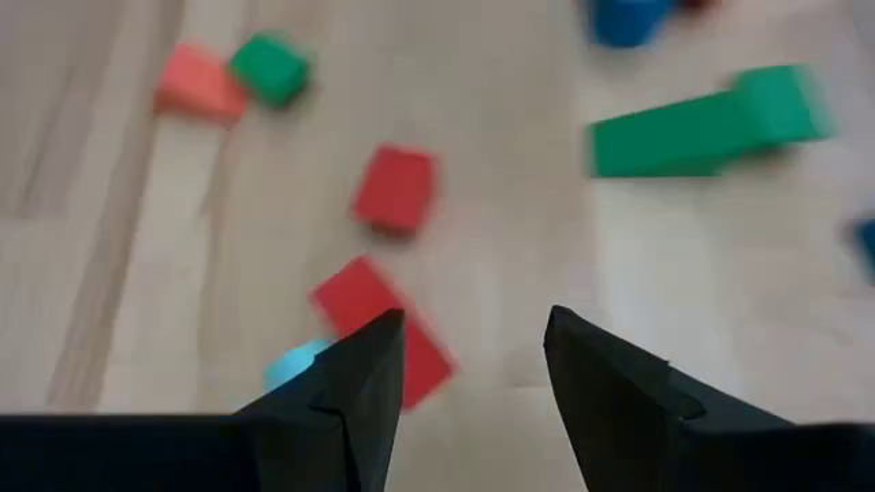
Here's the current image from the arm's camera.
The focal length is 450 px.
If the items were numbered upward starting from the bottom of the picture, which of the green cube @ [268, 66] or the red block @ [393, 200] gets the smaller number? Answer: the red block
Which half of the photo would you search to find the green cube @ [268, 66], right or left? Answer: left
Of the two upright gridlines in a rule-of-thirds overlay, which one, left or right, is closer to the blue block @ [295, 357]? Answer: left
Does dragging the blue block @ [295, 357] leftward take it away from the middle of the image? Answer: yes
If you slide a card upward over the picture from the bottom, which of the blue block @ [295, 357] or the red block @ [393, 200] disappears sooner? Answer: the blue block
